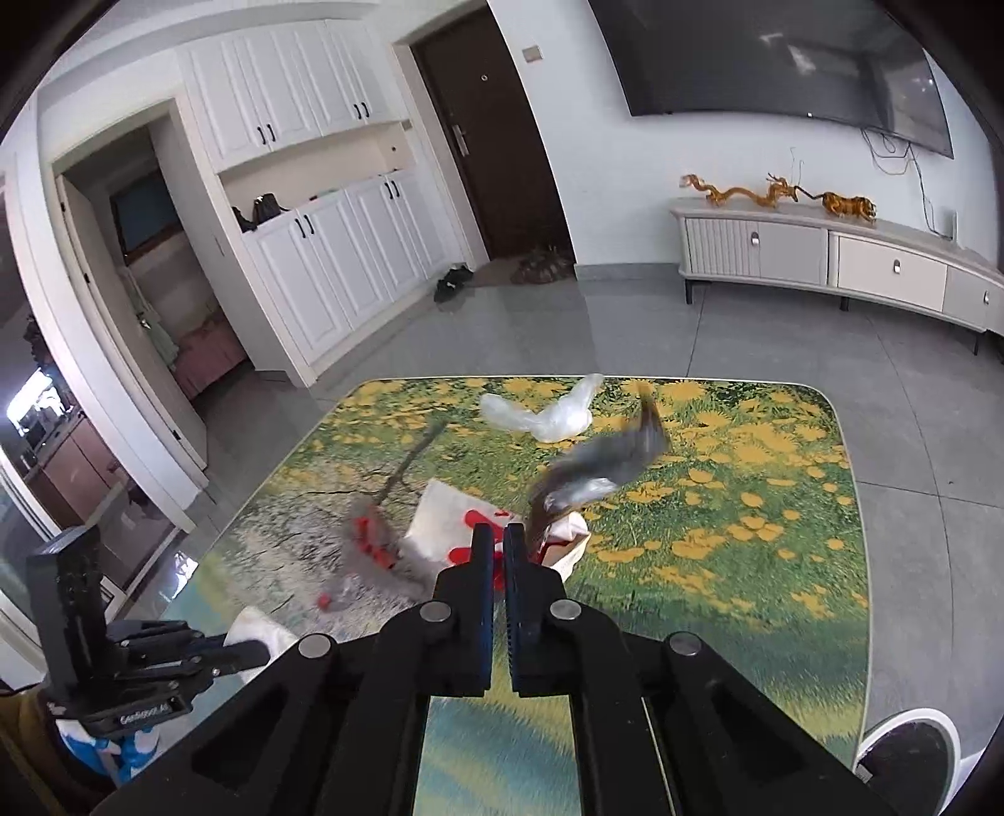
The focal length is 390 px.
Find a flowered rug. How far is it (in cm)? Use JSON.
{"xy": [737, 542], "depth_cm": 19.6}
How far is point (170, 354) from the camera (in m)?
2.199
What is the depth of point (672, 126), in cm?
106.1
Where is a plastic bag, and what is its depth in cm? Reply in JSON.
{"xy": [566, 417], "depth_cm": 30.2}
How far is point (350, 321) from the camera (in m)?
2.039
